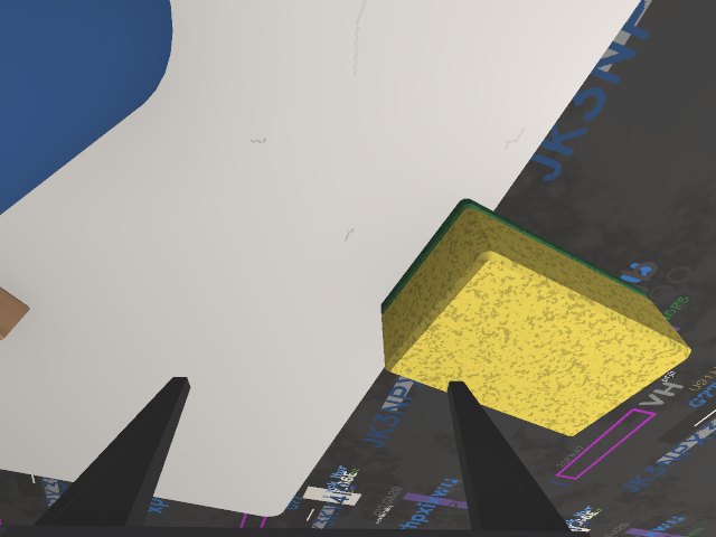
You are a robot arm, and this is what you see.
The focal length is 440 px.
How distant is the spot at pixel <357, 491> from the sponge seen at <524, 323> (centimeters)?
19.9cm
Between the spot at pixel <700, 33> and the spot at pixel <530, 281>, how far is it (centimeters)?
8.6cm
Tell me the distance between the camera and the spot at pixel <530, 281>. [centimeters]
13.2cm
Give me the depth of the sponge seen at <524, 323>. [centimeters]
14.3cm
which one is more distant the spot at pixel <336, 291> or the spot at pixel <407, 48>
the spot at pixel <336, 291>
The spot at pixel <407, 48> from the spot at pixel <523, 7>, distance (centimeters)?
3.3cm
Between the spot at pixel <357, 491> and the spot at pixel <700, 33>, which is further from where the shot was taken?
the spot at pixel <357, 491>
